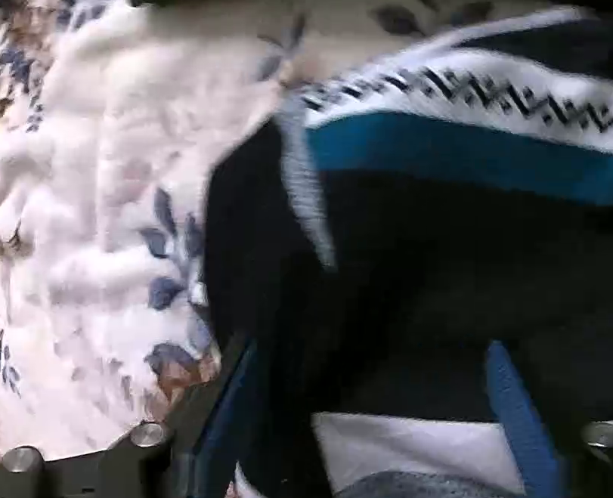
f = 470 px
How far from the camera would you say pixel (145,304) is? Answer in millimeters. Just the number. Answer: 265
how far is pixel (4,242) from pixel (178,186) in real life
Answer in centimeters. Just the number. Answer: 21.9
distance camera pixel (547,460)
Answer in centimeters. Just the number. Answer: 6.8
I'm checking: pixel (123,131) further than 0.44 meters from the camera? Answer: No.
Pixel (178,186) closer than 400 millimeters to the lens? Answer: Yes.
